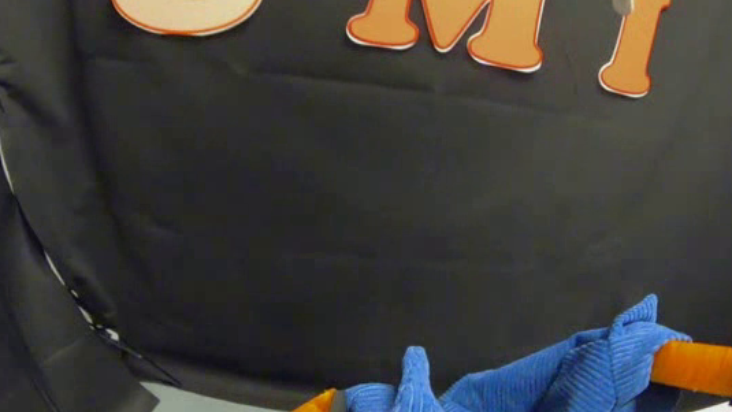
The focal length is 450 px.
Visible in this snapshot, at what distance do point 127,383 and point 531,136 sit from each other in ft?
4.039

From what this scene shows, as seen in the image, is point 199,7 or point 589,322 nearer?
point 199,7

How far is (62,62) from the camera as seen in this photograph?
0.643 metres

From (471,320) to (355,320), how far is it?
0.934 feet

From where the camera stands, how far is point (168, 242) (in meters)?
0.859

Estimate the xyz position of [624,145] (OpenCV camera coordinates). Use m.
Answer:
(0.539, -0.136, 0.790)

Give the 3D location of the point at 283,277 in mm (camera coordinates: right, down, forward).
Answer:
(-175, 174, 913)

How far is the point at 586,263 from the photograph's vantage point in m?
0.926

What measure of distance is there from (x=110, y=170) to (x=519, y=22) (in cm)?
82.9

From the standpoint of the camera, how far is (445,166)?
0.808 meters

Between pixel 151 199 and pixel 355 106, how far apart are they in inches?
17.99

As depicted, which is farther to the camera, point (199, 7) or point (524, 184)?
point (524, 184)

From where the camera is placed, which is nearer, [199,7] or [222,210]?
[199,7]

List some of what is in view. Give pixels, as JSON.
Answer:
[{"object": "blue ribbed garment", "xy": [565, 393]}]

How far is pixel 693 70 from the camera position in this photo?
70.9 cm

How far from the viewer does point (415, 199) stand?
0.840m

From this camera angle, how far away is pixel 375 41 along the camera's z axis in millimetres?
671

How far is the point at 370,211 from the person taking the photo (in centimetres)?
84.8
